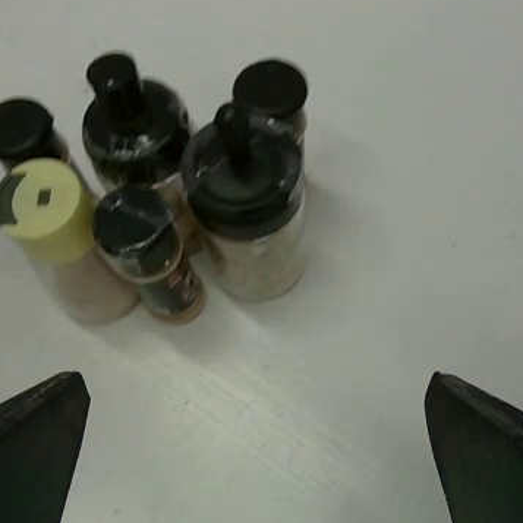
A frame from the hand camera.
### How far is the yellow cap seen at 41,204 from the end of the gripper fingers?
about 0.189m

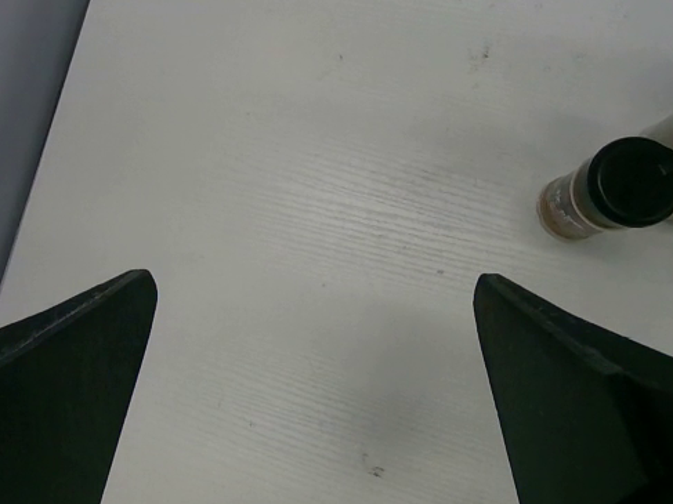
### How far is the black-capped jar seen at 630,185 from the end of the gripper fingers?
about 0.162m

